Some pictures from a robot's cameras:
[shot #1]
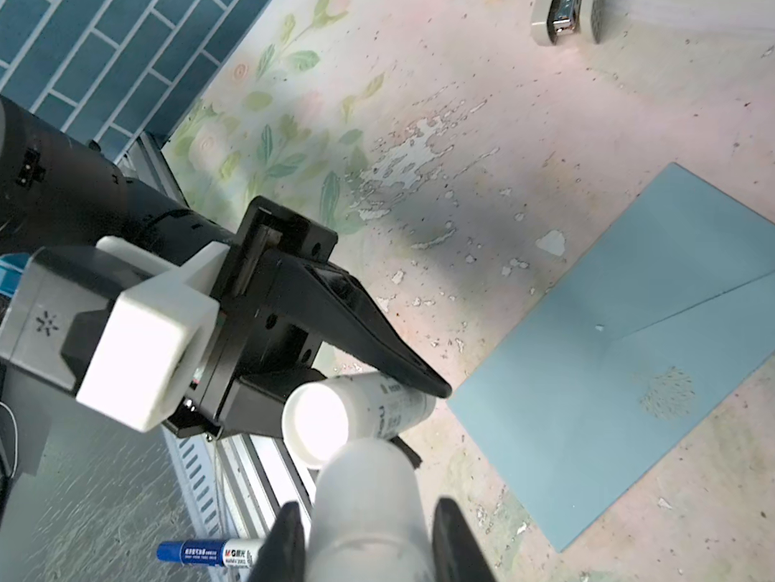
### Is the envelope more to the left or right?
Right.

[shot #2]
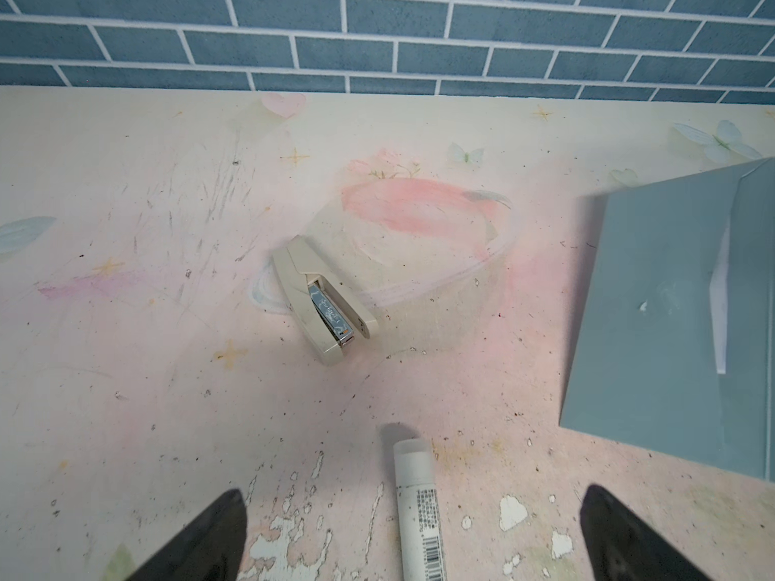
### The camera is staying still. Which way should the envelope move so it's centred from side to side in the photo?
Left.

